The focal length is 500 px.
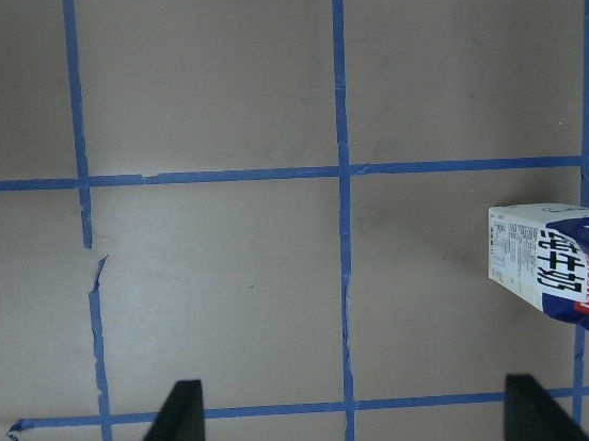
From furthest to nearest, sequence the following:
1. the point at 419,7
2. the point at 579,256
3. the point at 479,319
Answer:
the point at 479,319 > the point at 419,7 > the point at 579,256

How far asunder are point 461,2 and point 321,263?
0.915ft

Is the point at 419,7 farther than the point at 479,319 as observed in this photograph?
No

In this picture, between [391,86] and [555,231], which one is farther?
[391,86]

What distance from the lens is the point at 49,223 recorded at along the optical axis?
0.479 metres

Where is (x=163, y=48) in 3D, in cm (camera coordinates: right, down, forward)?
(-12.0, -15.8, 45.6)

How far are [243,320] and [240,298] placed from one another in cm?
2.2

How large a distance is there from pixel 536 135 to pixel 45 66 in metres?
0.464

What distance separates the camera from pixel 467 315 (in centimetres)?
49.5

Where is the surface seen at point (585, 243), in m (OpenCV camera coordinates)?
(0.198, 0.016, 0.331)

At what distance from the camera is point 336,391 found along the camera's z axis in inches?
19.92

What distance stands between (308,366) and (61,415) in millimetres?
252

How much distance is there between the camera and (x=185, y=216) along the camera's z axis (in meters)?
0.479

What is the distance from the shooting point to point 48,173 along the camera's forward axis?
0.472 meters

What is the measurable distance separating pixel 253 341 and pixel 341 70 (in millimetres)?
277

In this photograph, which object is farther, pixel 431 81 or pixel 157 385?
pixel 157 385

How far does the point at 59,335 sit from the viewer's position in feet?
1.627

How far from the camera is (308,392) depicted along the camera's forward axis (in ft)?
1.661

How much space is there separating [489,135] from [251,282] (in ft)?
0.888

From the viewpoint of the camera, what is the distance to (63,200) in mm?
476

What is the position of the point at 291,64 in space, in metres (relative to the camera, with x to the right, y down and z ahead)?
(-0.002, -0.145, 0.458)

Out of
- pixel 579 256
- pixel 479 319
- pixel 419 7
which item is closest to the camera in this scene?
pixel 579 256

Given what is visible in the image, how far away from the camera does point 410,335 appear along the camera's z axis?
19.60 inches
